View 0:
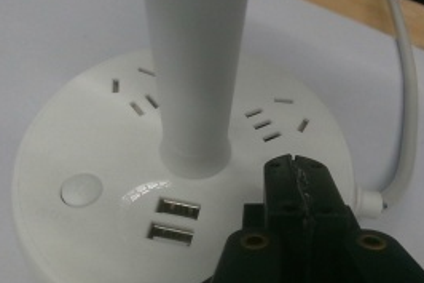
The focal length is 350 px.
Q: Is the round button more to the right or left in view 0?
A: left
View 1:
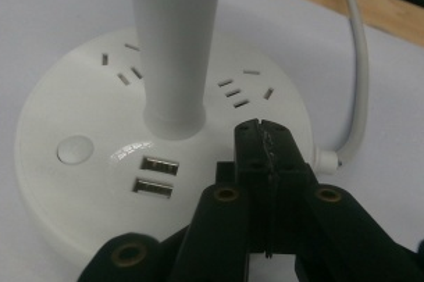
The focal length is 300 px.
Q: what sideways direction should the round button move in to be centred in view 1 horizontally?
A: right
